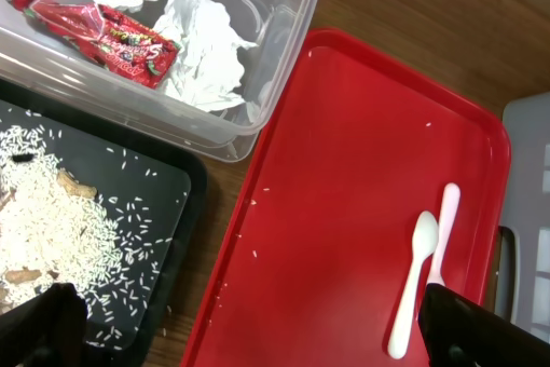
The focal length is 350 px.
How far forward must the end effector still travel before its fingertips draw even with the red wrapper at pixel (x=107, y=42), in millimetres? Roughly 249 mm.
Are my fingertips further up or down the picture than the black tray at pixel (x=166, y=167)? Down.
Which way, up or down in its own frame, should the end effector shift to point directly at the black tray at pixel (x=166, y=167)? Down.
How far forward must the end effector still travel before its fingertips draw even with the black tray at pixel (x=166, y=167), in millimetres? Roughly 220 mm.
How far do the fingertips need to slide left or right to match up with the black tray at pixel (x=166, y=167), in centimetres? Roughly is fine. Left by 8 cm.
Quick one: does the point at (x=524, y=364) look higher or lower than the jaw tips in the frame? Lower.
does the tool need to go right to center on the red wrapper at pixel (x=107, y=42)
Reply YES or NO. NO.
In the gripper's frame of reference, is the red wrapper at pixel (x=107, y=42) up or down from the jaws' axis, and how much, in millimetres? Up by 45 mm.
